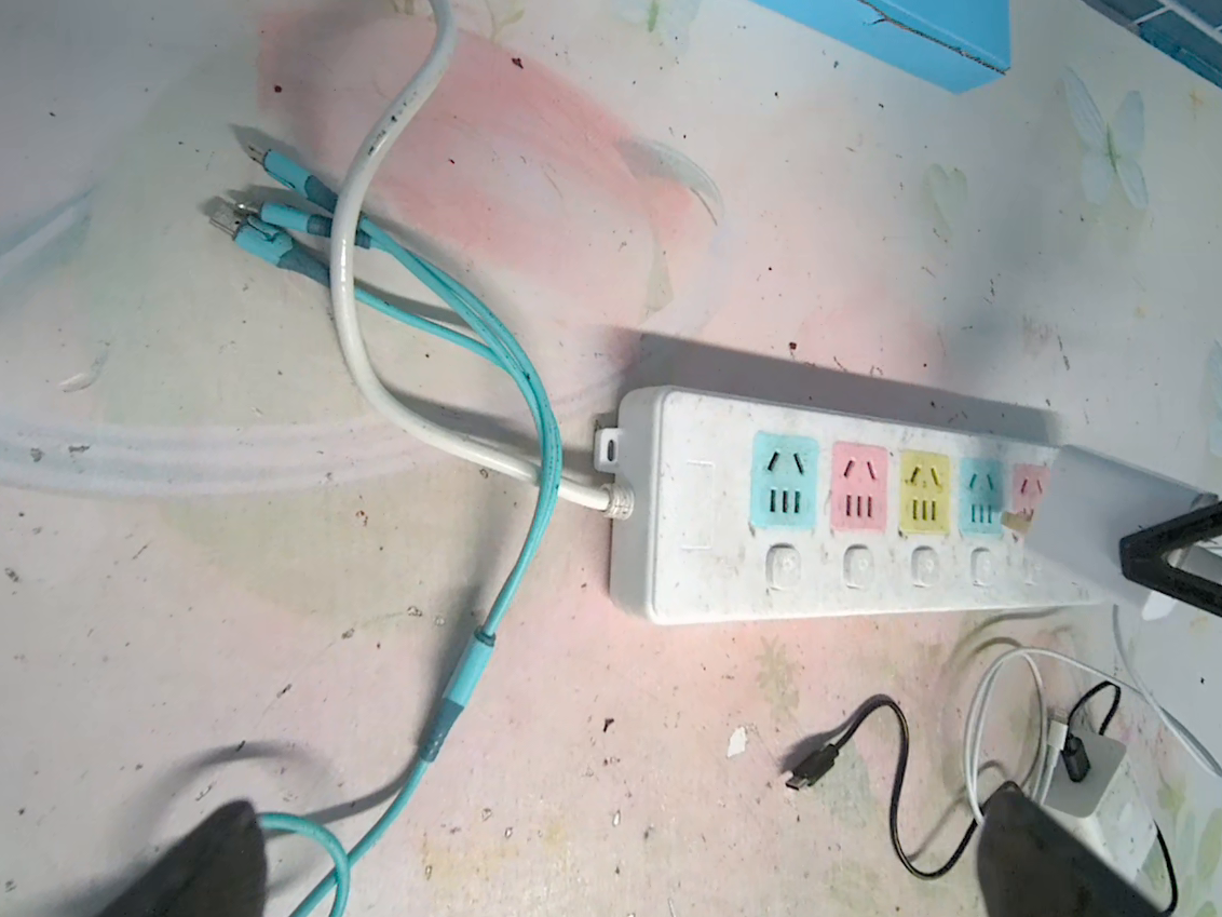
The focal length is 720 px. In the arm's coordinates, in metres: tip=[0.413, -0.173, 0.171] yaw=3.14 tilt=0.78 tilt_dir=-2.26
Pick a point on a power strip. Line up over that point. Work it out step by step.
Power strip: at (806, 512)
Spot straight below the gripper: (359, 618)
Gap right in the picture ≈ 0.159 m
Gap up in the picture ≈ 0.026 m
Picture right, in the arm's axes = (cos(yaw), sin(yaw)) = (cos(3.14), sin(3.14)) = (-1.000, 0.002)
Picture up, in the arm's axes = (-sin(yaw), cos(yaw)) = (-0.002, -1.000)
Move = gap right · picture right + gap up · picture up = 0.159 · (-1.000, 0.002) + 0.026 · (-0.002, -1.000) = (-0.159, -0.026) m
New position = tip + move = (0.413, -0.173) + (-0.159, -0.026) = (0.254, -0.199) m
Distance to move = √((-0.159)² + (-0.026)²) = 0.161 m
Lined up before moving (within 0.02 m)? 0.161 ≥ 0.02, so no
